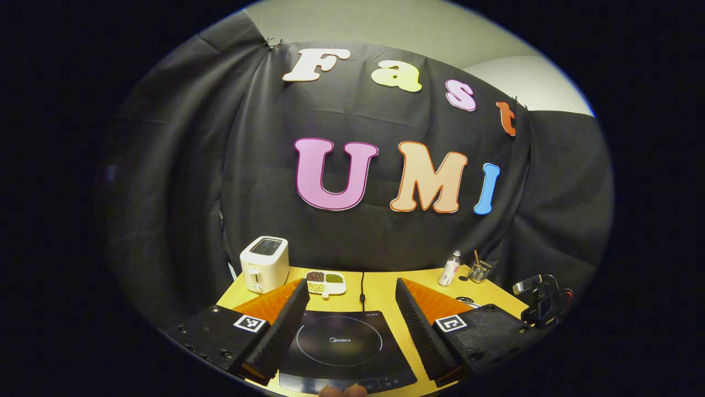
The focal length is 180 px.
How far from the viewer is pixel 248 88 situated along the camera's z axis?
1.874ft

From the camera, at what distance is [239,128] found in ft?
1.981

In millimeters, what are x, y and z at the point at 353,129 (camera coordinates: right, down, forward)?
(5, -316, 638)

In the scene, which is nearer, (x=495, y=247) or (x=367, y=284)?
(x=367, y=284)

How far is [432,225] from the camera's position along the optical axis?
0.729m

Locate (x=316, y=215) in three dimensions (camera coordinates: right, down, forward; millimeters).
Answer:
(-146, 67, 696)

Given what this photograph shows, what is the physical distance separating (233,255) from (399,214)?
2.743 feet

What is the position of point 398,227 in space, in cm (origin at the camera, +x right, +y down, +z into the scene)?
(19.4, 12.9, 72.1)

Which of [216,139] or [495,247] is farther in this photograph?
[495,247]

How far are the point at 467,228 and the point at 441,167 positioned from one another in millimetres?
395

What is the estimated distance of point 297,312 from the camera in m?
0.100

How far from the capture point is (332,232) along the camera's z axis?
71.3 cm

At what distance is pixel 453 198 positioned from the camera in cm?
70.2

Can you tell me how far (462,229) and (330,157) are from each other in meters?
0.729

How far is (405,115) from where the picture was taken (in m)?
0.630

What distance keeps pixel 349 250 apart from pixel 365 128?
57.8 cm

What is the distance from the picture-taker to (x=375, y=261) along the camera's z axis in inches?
29.78

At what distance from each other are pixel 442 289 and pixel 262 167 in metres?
0.950

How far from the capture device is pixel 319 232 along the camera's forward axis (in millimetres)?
711

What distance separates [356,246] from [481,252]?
0.748 meters
